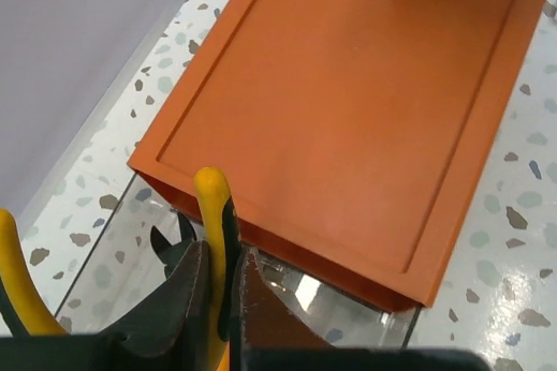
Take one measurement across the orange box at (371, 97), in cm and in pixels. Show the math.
True span ≈ 15.8 cm
Opposite edges: (208, 37), (490, 142)
Apparent span = sqrt((490 - 208)^2 + (142 - 37)^2) = 301 px
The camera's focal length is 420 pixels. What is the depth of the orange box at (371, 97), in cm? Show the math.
Depth = focal length * true span / apparent span = 420 * 15.8 / 301 = 22.0 cm
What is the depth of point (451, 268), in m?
0.318
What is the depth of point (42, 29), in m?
0.348
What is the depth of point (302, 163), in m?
0.209
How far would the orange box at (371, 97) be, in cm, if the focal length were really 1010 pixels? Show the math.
Depth = focal length * true span / apparent span = 1010 * 15.8 / 301 = 53.0 cm
